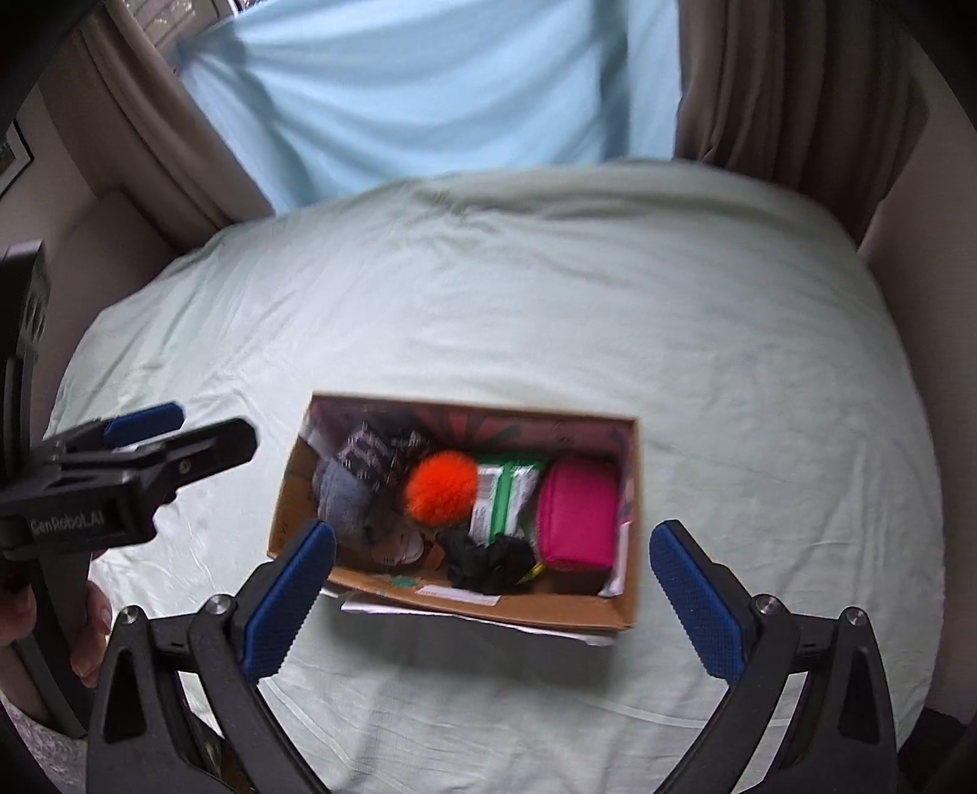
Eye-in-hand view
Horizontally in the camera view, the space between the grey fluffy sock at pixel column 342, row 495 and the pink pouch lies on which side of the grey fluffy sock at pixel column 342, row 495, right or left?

Right.

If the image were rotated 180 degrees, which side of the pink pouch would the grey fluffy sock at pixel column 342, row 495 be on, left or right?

Right.

